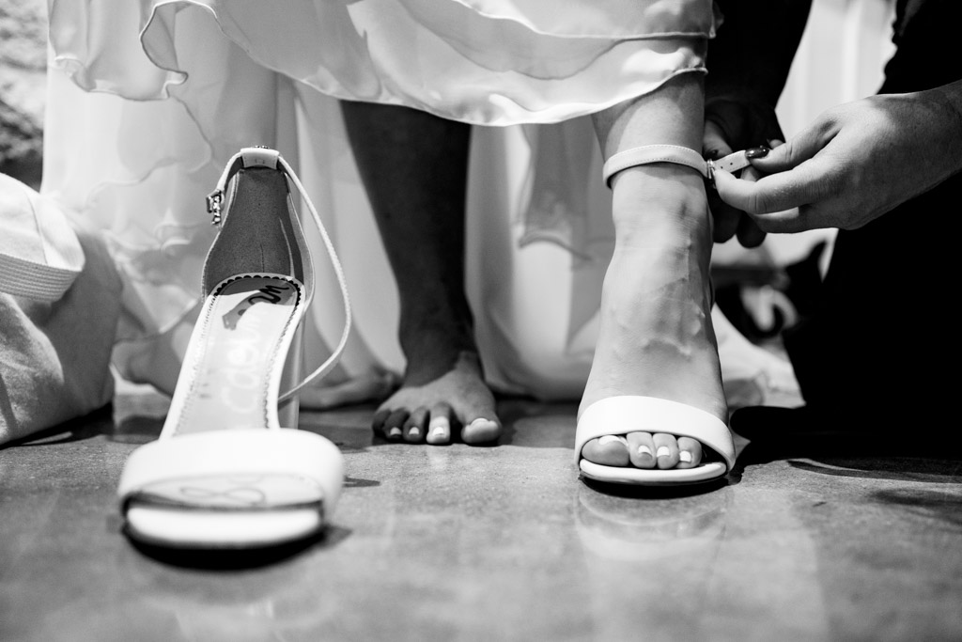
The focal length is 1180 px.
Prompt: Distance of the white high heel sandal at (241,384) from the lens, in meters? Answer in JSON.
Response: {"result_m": 0.519}

